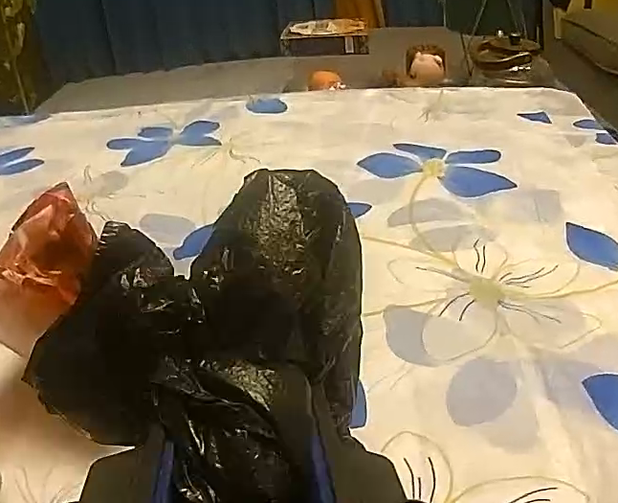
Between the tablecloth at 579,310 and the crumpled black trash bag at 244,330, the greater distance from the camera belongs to the tablecloth.
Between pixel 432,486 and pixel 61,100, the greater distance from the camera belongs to pixel 61,100.
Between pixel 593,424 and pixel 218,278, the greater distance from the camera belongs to pixel 593,424.
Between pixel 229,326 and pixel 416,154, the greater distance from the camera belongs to pixel 416,154.
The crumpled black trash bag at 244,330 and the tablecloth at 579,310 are 21.6 centimeters apart.
